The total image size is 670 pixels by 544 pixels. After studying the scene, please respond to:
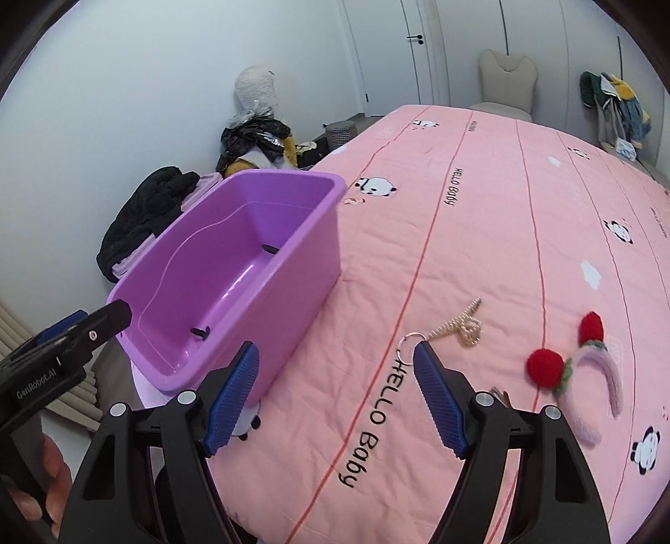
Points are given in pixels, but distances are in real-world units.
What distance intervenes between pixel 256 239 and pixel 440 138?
0.775 meters

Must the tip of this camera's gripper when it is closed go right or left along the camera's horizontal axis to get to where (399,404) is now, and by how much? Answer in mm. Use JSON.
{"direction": "right", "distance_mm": 85}

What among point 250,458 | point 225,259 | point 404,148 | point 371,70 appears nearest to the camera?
point 250,458

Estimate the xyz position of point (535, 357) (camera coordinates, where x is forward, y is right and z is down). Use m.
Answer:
(0.277, 0.286, 0.103)

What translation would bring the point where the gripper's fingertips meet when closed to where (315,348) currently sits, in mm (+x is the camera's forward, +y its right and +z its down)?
(266, -35, 63)

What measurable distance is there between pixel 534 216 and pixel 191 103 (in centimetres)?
184.7

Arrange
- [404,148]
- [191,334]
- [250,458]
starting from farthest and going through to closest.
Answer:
[404,148], [191,334], [250,458]

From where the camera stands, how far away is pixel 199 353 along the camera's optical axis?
20.1 centimetres

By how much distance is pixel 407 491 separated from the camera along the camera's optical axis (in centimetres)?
23.7

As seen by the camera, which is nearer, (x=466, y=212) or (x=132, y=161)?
(x=466, y=212)

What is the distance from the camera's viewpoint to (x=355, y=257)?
0.496 m

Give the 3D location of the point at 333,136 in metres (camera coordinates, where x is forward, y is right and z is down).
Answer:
(1.821, -0.025, -1.196)

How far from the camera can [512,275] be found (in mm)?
398

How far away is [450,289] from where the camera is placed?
41.1 centimetres

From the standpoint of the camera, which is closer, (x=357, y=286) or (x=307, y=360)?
(x=307, y=360)

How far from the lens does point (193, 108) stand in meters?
1.166

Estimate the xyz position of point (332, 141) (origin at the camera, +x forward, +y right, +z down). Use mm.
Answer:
(1861, -32, -1175)

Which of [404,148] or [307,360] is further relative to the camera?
[404,148]

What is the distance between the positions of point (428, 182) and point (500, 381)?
0.527 meters

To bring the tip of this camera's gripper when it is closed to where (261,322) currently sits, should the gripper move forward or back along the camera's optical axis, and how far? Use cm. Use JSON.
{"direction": "forward", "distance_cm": 15.1}

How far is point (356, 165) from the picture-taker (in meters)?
0.736

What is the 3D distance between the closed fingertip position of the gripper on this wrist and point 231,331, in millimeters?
133

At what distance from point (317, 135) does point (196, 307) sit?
2.406 m

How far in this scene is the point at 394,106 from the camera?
239.1 cm

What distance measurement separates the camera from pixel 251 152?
4.626 ft

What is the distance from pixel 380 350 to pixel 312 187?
0.899ft

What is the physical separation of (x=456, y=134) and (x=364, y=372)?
37.49 inches
